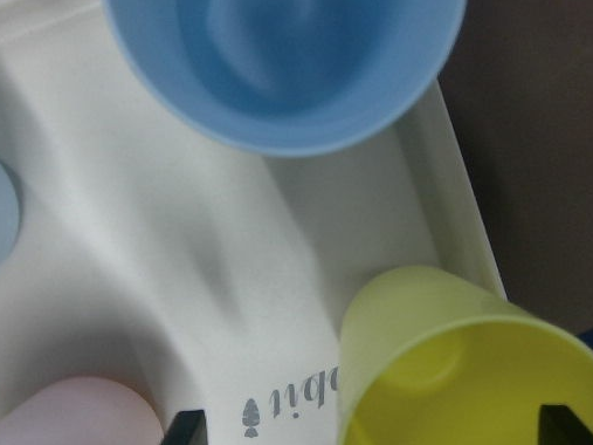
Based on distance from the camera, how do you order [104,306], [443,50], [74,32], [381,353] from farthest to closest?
[104,306]
[74,32]
[381,353]
[443,50]

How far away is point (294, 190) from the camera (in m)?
0.204

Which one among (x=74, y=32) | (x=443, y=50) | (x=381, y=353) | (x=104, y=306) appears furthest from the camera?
(x=104, y=306)

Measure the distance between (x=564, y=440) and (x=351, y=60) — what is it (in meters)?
0.131

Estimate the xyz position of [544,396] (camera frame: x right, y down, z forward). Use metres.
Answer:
(0.078, 0.055, 0.167)

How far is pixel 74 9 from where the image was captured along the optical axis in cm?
18.8

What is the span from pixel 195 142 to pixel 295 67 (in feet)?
0.147

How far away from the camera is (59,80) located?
0.636ft

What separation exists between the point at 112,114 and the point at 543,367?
168mm

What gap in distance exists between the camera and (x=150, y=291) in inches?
8.28

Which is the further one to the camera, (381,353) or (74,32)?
(74,32)

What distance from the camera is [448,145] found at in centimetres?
19.9

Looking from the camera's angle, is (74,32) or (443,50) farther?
(74,32)

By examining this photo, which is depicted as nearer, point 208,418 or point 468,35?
point 468,35

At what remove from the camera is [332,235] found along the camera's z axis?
0.209m

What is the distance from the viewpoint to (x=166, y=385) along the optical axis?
0.218 meters

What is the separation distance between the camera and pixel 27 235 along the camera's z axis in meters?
0.205

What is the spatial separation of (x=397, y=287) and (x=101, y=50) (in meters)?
0.131

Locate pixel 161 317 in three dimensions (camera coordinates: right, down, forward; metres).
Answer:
(-0.052, 0.037, 0.212)

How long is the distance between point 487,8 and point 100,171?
0.153 m

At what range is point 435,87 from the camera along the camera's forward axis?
194 millimetres

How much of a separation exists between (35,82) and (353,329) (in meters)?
0.139

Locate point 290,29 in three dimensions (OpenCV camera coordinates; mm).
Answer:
(-2, -67, 188)
